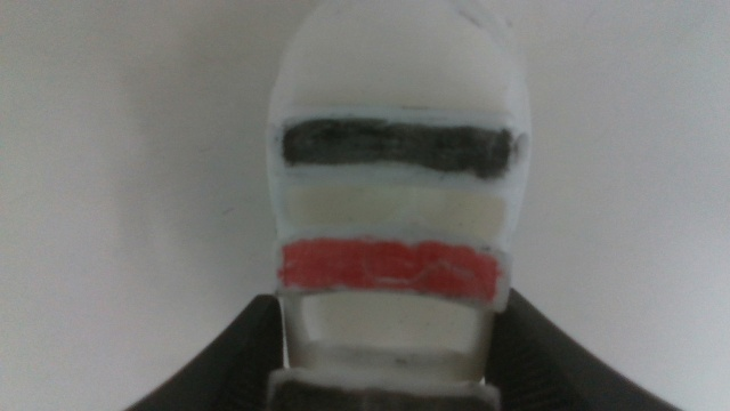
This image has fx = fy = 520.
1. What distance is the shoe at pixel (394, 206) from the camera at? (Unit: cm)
10.3 cm
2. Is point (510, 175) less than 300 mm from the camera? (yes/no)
Yes
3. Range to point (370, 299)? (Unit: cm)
10.2 cm
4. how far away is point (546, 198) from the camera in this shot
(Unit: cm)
15.0 cm
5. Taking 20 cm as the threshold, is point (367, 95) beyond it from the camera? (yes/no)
No
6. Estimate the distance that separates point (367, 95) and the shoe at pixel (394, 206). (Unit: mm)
22 mm
